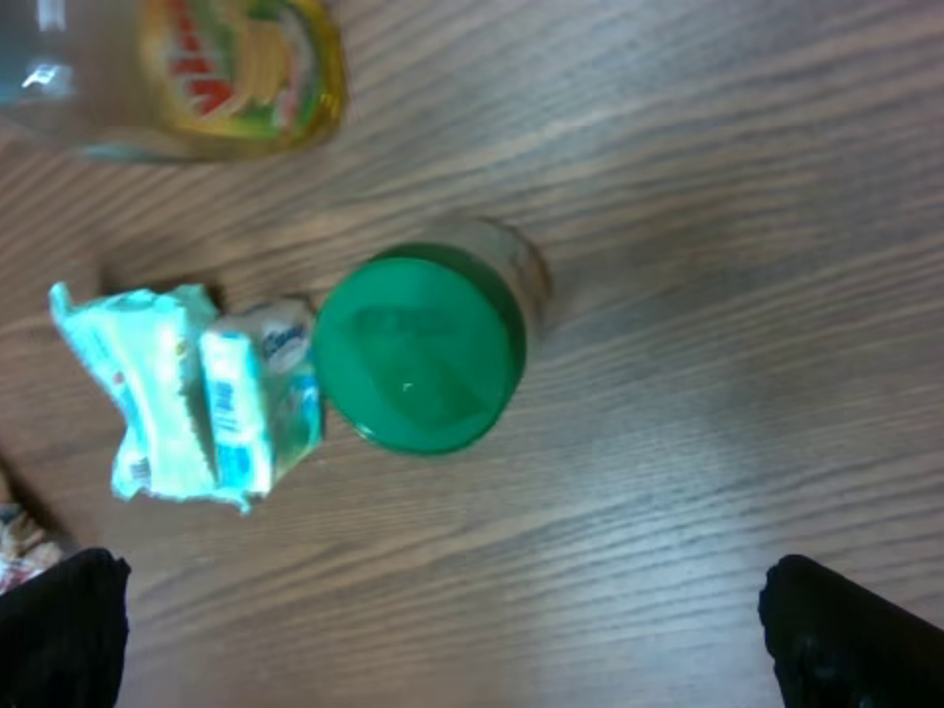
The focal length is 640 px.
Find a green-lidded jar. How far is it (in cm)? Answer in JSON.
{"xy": [433, 317], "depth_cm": 19.0}
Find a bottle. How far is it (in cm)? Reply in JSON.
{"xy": [148, 79], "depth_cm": 15.8}
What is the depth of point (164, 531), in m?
0.36
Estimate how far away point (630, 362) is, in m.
0.27
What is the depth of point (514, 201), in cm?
25.6
